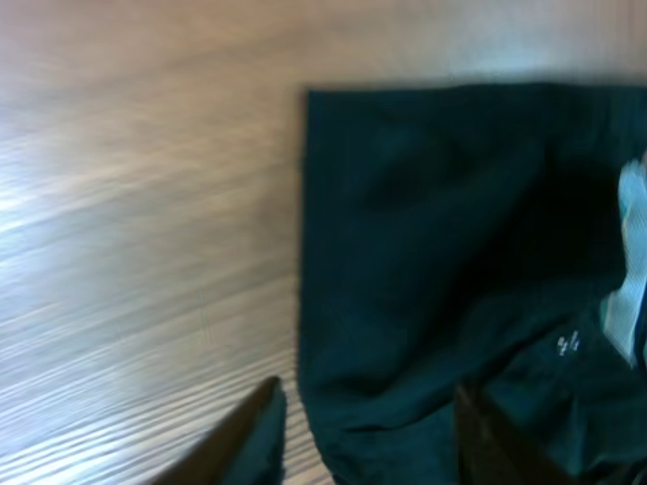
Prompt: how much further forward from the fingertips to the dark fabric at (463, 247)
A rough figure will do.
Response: The fingertips would draw even with the dark fabric at (463, 247) after a forward move of 20 centimetres.

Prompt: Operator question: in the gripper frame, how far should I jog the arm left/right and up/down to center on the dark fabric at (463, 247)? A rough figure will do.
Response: In the gripper's frame, pointing the fingers straight at the dark fabric at (463, 247) calls for a shift of 6 centimetres right and 6 centimetres down.

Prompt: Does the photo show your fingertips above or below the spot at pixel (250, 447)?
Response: In the photo, the fingertips are above the spot at pixel (250, 447).

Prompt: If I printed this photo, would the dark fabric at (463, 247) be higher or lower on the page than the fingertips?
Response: In the photo, the dark fabric at (463, 247) appears higher than the fingertips.

